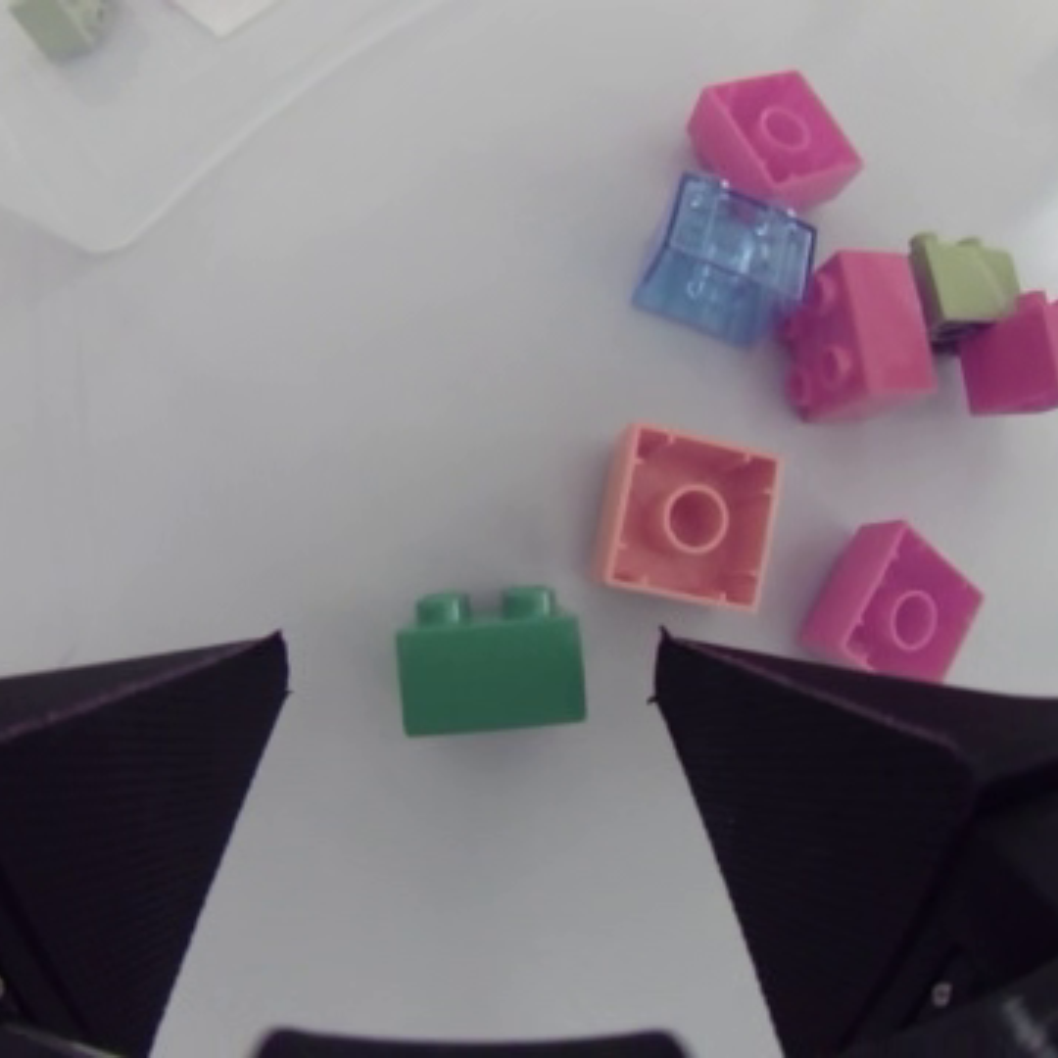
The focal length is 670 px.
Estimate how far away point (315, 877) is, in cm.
13.5
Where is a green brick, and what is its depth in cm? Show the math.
Position in the image: (495, 662)
Edges: (399, 668), (581, 651)
Apparent size = √((581 − 399)² + (668 − 651)²) = 183 px
Physical size ≈ 2.9 cm
Depth = focal length × physical size ÷ apparent size = 670 × 2.9 ÷ 183 = 10.6 cm
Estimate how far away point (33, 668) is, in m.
0.142
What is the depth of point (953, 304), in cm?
11.5
